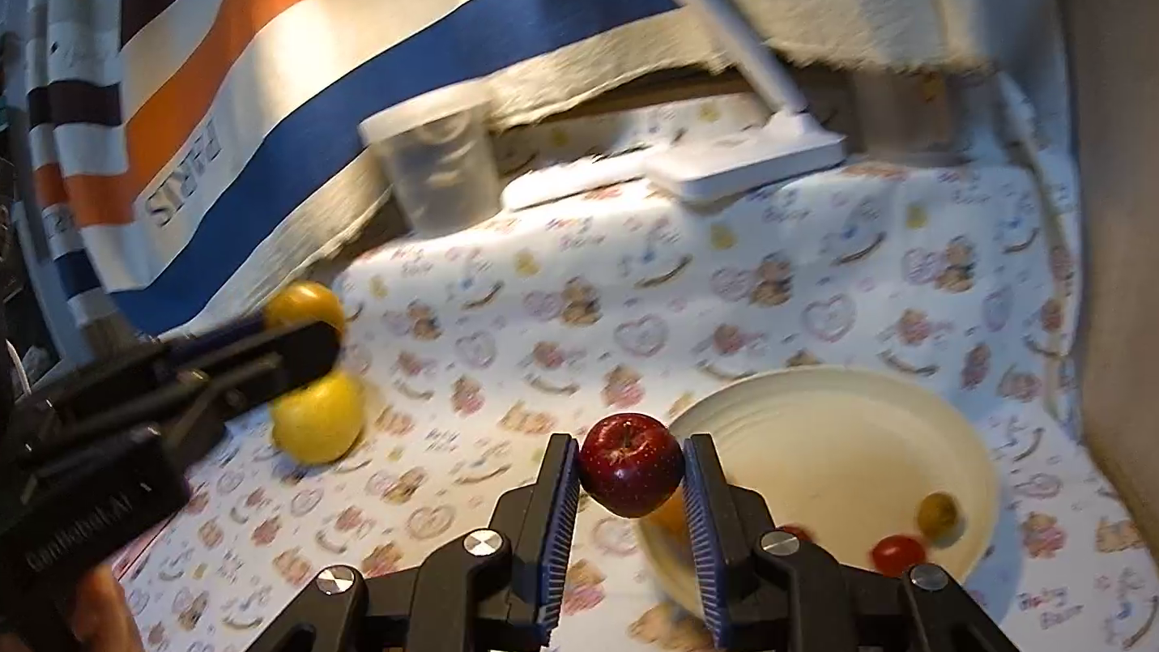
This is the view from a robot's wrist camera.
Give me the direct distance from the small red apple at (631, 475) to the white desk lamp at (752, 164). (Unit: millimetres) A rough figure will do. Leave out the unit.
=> 230
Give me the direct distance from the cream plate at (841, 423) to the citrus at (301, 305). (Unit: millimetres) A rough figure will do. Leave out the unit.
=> 289
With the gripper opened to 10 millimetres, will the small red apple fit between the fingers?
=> no
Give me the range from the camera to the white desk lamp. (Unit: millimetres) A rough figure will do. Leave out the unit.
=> 285
